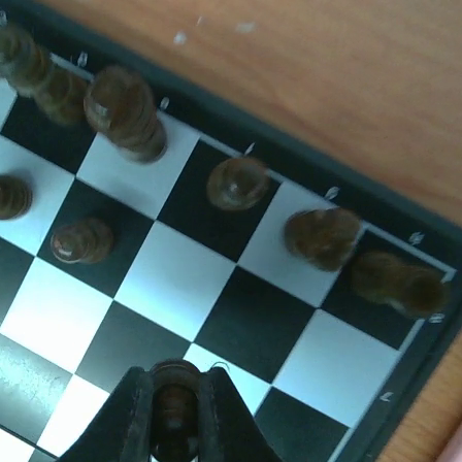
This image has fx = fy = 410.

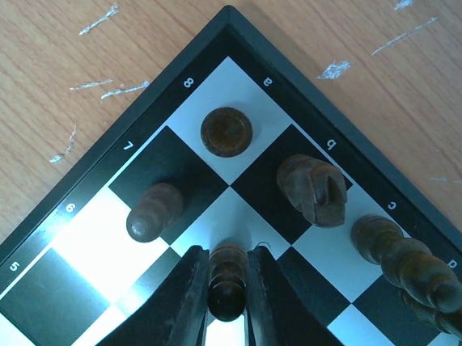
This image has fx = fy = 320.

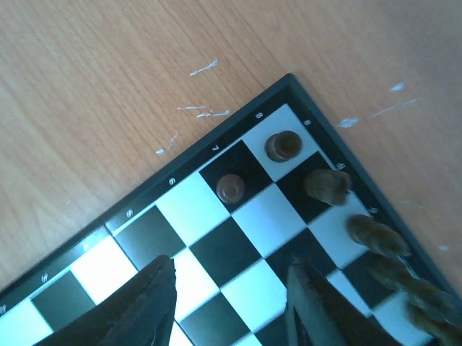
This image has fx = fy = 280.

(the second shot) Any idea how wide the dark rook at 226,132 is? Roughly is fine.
Best guess: 14mm.
